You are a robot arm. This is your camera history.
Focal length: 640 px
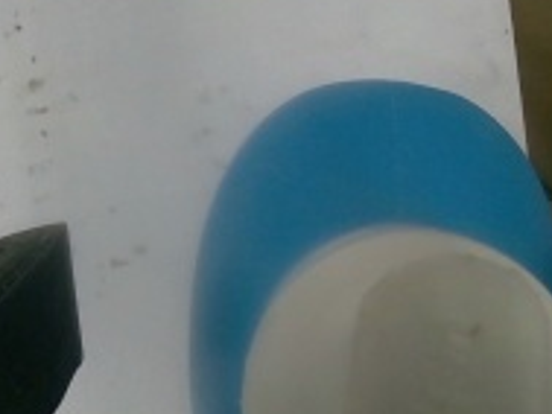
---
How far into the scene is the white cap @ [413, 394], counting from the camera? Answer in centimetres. 5.1
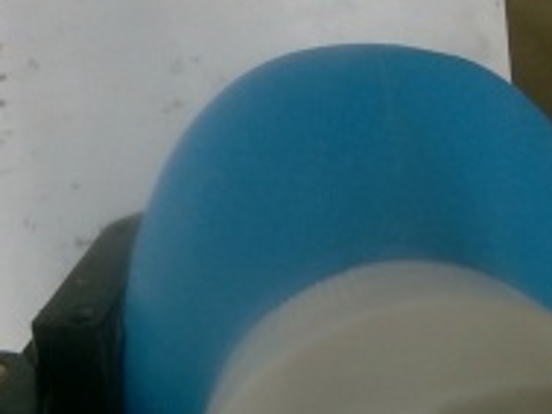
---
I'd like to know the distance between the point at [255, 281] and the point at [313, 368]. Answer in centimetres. 2.3
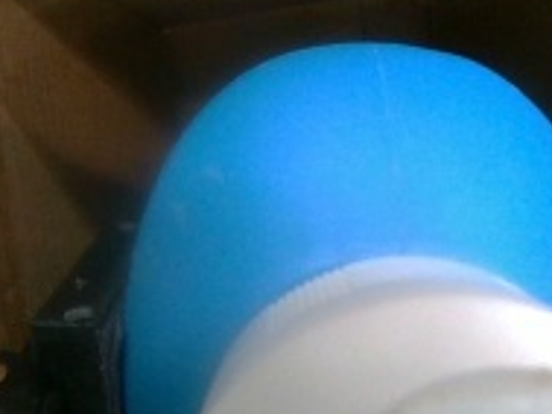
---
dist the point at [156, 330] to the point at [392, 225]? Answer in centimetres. 3.2
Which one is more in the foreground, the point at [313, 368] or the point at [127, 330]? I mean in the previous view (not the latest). point at [313, 368]
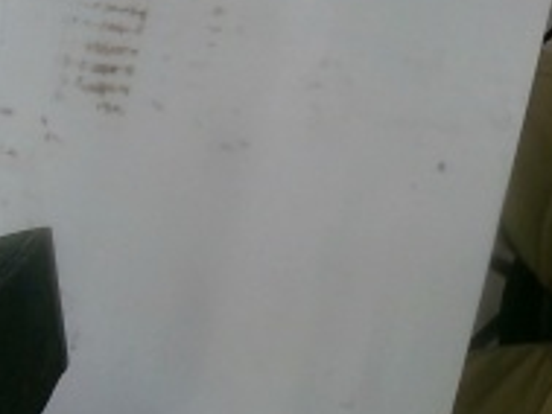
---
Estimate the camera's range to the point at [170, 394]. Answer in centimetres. 36.4
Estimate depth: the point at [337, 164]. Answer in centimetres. 36.3
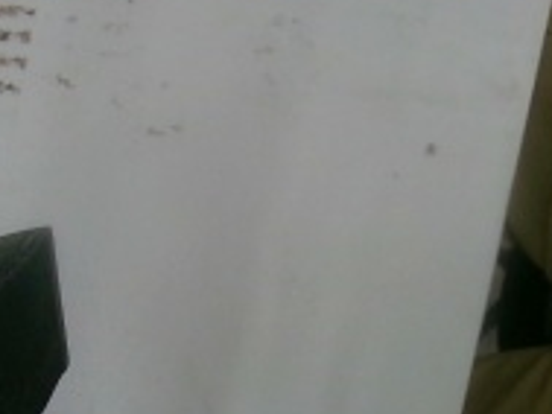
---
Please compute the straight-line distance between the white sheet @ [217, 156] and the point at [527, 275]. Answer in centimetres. 33.8
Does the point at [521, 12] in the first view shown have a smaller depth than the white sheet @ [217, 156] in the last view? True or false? false
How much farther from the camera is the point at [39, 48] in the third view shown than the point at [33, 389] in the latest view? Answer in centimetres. 2.0
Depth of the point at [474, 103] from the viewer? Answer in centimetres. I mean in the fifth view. 28.7
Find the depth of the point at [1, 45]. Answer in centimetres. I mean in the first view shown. 24.8
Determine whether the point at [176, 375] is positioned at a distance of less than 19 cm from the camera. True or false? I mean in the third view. true
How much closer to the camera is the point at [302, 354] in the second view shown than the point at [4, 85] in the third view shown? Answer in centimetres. 3.5
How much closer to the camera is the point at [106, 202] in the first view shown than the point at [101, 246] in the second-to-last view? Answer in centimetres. 11.1
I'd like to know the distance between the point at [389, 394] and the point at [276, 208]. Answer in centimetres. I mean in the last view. 10.1
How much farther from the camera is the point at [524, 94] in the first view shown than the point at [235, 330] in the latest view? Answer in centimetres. 8.4
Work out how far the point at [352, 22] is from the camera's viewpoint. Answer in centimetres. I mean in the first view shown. 24.4
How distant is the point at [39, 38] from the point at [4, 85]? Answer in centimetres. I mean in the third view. 1.7
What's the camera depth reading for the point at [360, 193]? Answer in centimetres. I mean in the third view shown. 7.4
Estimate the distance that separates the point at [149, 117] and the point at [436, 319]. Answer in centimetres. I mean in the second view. 18.6
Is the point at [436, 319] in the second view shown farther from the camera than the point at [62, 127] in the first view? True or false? false
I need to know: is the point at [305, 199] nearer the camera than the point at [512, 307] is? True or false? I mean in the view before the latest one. true
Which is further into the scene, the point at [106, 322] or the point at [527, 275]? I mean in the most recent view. point at [527, 275]
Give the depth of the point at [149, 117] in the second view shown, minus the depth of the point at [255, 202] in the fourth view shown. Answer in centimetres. -13.1
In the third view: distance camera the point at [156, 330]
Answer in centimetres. 7.8
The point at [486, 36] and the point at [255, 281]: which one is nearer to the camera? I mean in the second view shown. point at [255, 281]
